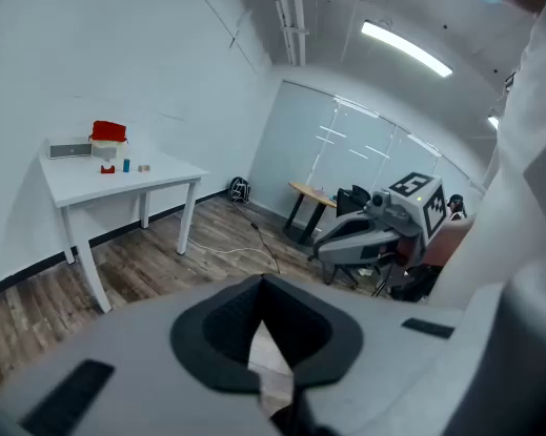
> Camera distance of the white table at 121,179?
0.47 metres, roughly.
> In this picture, how far from the camera is point 264,110?
The depth is 2.38 metres.
> How far into the scene is point 168,64, counting from the camera?
It's roughly 0.69 metres from the lens.
> What distance is point 274,145 from the camera at?
It's roughly 2.60 metres from the lens.
> Does point 402,169 fall at a range of less than 1 metre from the camera? Answer yes or no.
no
> Quick one: depth of point 234,200?
It's 2.66 metres away.
